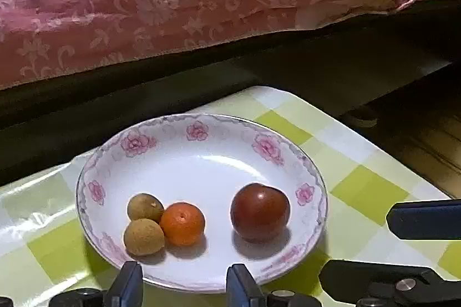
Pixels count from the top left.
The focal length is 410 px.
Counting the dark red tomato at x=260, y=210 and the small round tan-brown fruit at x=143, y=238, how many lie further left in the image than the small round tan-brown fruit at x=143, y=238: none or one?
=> none
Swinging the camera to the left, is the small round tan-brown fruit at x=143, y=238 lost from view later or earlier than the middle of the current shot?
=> later
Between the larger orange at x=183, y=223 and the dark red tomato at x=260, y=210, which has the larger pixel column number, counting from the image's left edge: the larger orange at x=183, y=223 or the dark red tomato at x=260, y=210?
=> the dark red tomato
